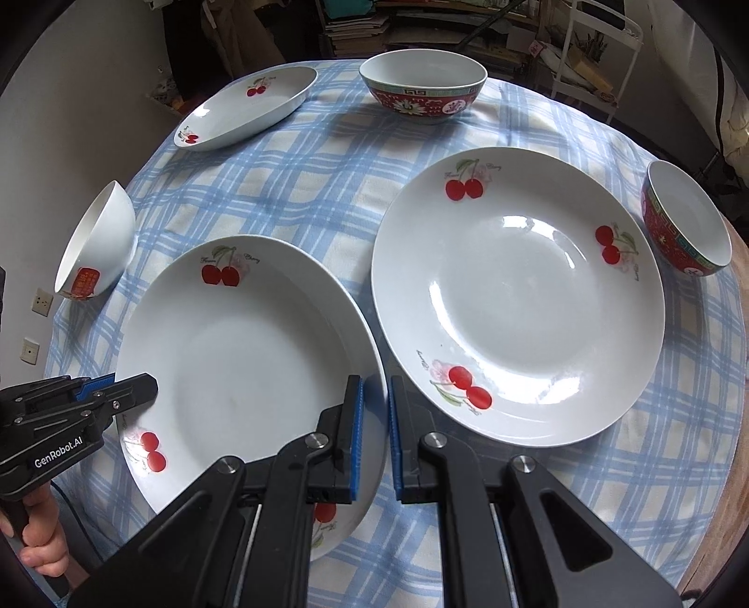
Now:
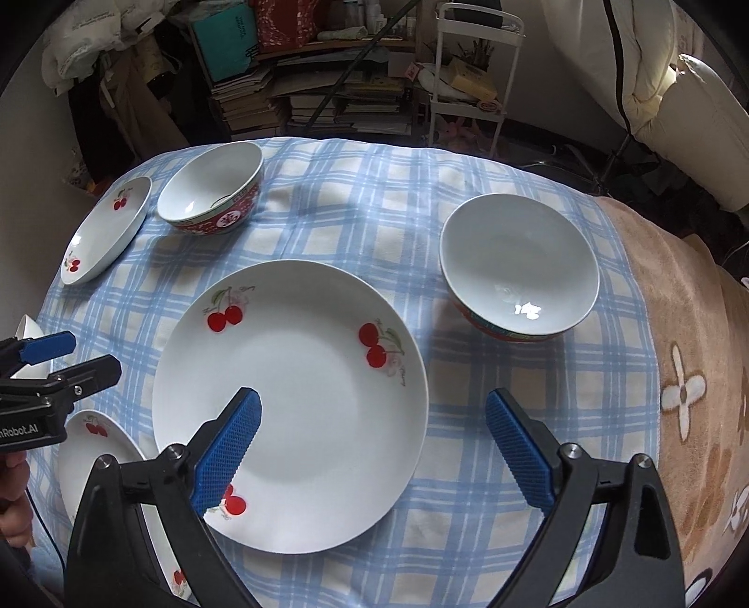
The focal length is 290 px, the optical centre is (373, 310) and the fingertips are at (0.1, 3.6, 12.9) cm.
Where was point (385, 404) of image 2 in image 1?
[621, 297]
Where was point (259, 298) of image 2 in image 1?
[501, 180]
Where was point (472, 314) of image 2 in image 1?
[678, 236]
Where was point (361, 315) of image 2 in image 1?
[598, 218]
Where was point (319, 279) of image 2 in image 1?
[561, 178]
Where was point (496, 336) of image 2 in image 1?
[681, 261]
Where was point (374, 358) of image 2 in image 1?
[609, 255]
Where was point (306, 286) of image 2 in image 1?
[548, 181]
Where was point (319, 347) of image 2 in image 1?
[563, 236]
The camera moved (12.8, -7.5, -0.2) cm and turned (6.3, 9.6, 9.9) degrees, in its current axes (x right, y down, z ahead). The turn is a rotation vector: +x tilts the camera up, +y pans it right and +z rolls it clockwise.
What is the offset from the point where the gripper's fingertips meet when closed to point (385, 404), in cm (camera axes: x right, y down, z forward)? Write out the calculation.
In image 1: (621, 297)
Lens distortion: too large to triangulate
Estimated depth ≈ 16.8 cm
Right of the camera ≈ 0.7 cm
Down from the camera ≈ 5.7 cm
From the fingertips = (right, down, depth) - fingertips = (0.7, 5.7, 16.8) - (0.1, 3.6, 12.9) = (0.6, 2.1, 3.9) cm
Between the fingers? no
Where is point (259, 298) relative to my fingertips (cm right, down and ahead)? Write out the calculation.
In image 1: (501, 180)
Lens distortion: too large to triangulate
Estimated depth ≈ 19.9 cm
Right of the camera ≈ -8.3 cm
Down from the camera ≈ -0.9 cm
From the fingertips = (right, down, depth) - fingertips = (-8.3, -0.9, 19.9) - (0.1, 3.6, 12.9) = (-8.4, -4.5, 7.0) cm
Between the fingers? no
